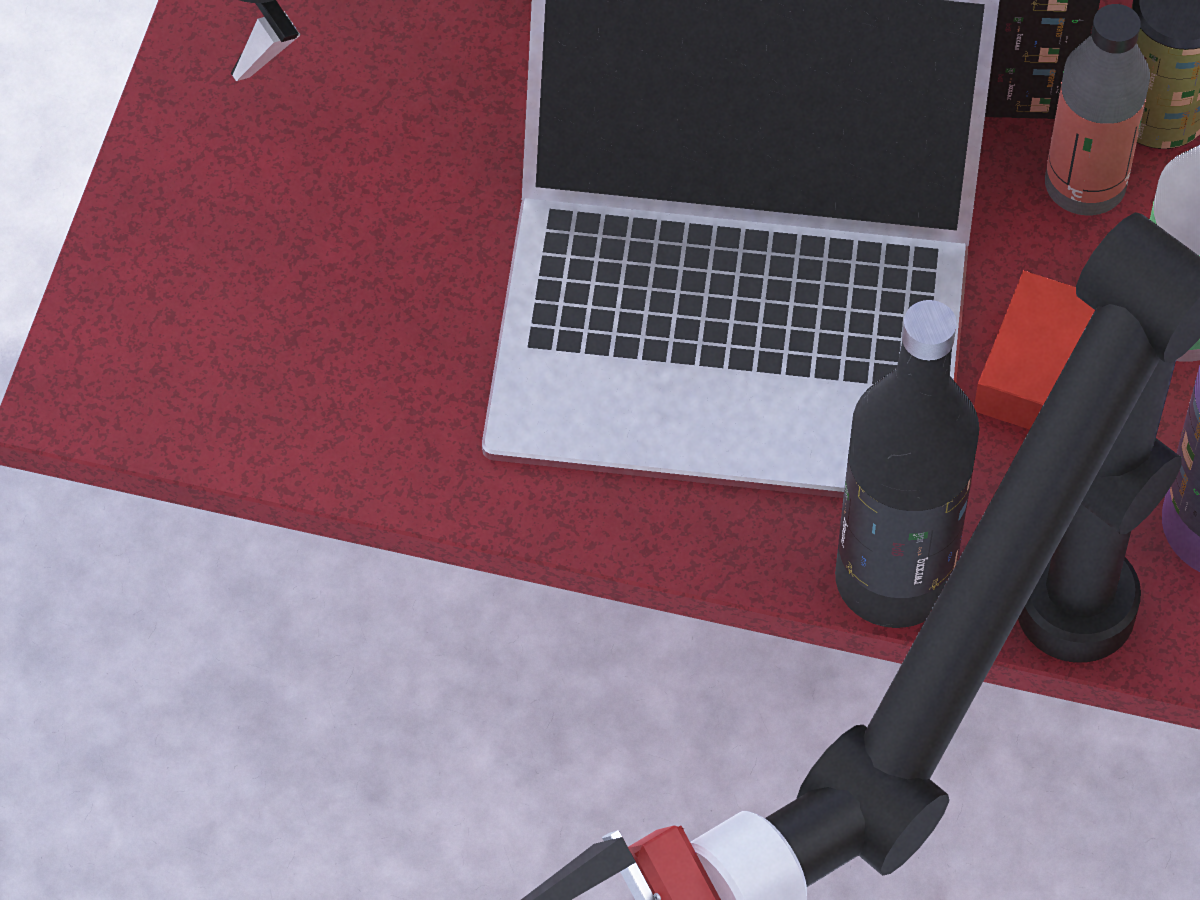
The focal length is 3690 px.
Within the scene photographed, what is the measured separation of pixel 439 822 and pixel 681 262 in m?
0.90

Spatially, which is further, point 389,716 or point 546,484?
point 389,716

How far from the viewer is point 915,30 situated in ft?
7.87

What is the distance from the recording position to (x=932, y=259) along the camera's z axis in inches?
97.27

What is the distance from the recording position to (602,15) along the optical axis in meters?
2.42

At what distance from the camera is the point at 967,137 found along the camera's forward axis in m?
2.44

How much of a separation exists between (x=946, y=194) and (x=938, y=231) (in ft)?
0.10

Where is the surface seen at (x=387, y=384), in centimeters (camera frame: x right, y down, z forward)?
(-14.0, -4.3, 243.6)

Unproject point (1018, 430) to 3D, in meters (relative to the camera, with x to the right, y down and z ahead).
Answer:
(0.274, -0.013, 2.418)

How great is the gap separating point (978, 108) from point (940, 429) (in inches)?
13.34

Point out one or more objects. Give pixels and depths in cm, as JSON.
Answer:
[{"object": "bottle", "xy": [907, 478], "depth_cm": 218.3}]

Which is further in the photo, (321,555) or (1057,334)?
(321,555)

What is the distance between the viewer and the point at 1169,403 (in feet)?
7.97

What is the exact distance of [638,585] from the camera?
2.36 meters

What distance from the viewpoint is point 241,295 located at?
247.2 cm

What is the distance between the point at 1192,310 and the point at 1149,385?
89mm

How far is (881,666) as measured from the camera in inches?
129.78
